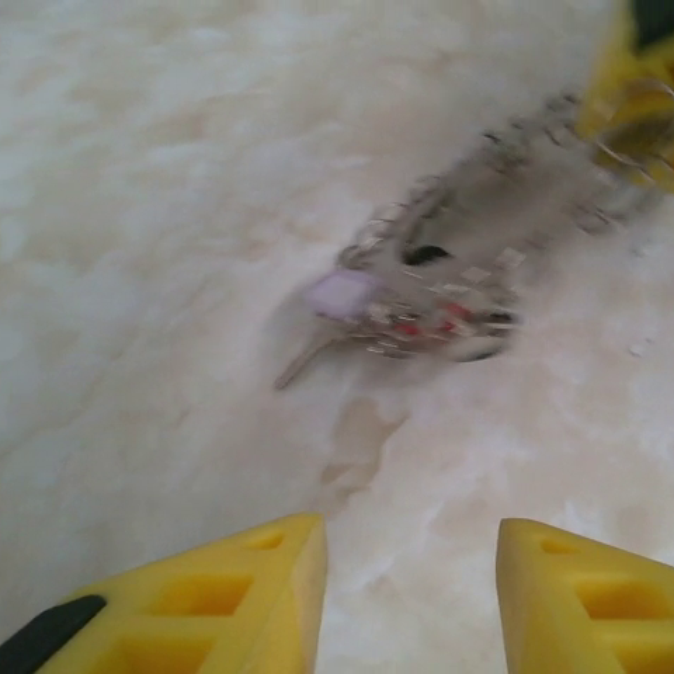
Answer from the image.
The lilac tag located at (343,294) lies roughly 136 mm from the fingertips.
